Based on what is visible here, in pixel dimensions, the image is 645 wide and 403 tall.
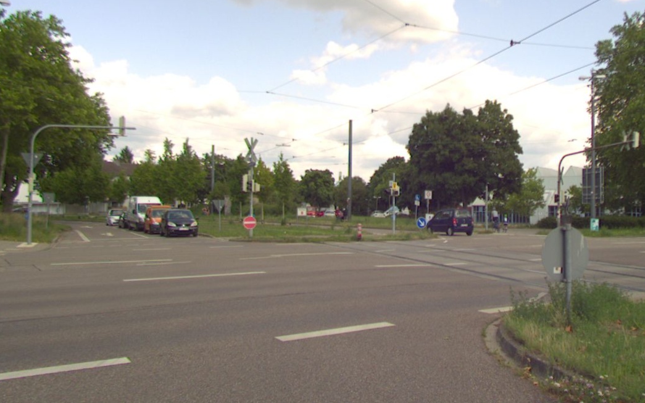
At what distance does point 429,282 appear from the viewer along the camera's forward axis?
12.1 m

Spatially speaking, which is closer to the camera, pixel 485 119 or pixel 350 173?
pixel 485 119

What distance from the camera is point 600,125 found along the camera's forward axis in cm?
5076

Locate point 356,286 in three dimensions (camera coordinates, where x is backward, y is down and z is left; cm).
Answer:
(-1149, 153, -66)

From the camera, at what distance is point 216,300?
32.6ft

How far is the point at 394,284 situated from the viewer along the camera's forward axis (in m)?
11.5

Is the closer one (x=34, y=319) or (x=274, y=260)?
(x=34, y=319)

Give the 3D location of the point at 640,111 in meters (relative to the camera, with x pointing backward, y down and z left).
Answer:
(-43.45, -6.57, -23.83)

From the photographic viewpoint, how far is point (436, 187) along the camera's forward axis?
197ft

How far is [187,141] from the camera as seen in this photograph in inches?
1949

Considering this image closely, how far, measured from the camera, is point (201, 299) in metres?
10.2

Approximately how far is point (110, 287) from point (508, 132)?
56.4m

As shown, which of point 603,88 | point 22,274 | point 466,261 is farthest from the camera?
point 603,88

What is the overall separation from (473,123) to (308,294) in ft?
174

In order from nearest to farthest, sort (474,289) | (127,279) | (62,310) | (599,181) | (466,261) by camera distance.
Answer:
(62,310), (474,289), (127,279), (466,261), (599,181)

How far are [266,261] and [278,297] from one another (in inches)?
300

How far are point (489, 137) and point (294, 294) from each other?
56.2m

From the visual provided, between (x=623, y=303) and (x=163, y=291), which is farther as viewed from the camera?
(x=163, y=291)

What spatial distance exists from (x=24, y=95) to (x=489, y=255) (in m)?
28.2

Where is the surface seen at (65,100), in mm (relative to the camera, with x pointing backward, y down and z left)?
(-38820, -5882, 15130)

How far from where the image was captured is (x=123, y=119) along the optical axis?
3068 centimetres

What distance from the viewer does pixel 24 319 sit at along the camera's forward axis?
8527mm

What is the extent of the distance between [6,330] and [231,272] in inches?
275
